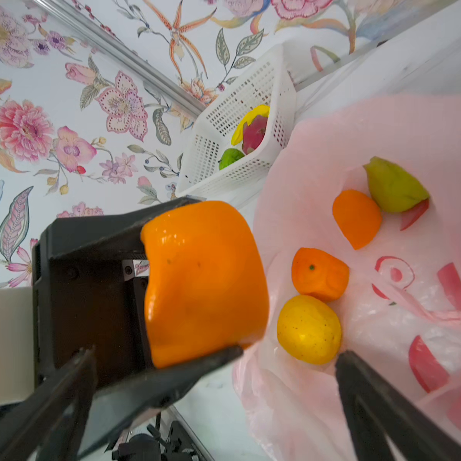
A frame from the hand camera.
distance from fingertips to the dented orange fruit seen at column 204, row 279: 1.2 inches
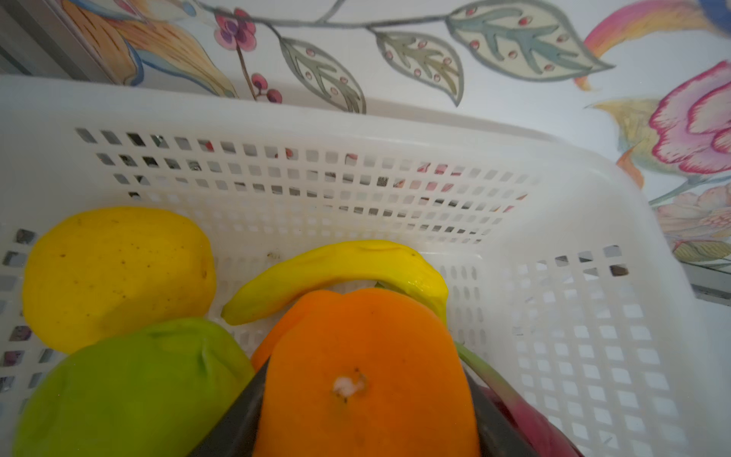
distance from fingertips to the orange seen at column 364, row 372: 1.4 inches
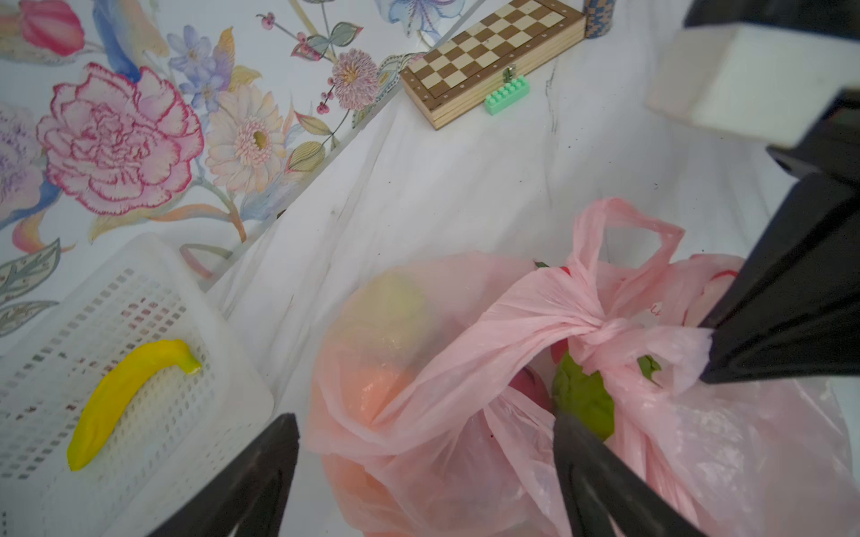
distance from fingertips to the yellow banana seen at column 126, row 394: 17.4 inches
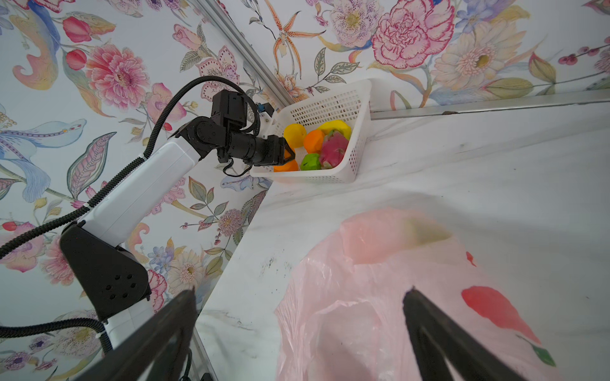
distance from fingertips to the pink plastic bag seen at column 379, row 297: 5.8 inches
